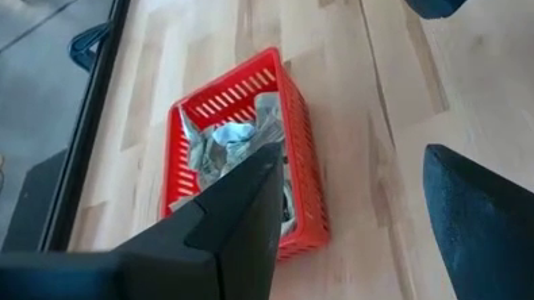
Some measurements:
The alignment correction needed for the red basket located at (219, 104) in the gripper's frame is 9.0 cm to the left and 8.4 cm down.
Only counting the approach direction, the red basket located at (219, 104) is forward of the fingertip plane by 24.2 cm.
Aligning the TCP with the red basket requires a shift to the left.
